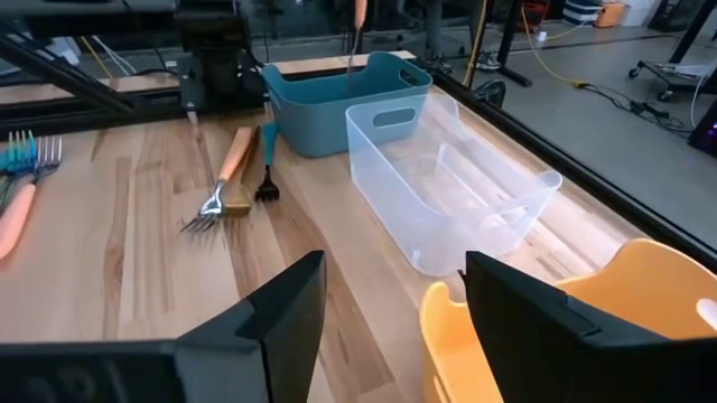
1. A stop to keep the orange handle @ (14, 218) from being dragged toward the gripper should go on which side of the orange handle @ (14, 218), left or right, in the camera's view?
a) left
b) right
b)
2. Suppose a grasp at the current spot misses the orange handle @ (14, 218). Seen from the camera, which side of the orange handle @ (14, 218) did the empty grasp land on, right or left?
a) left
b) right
b)
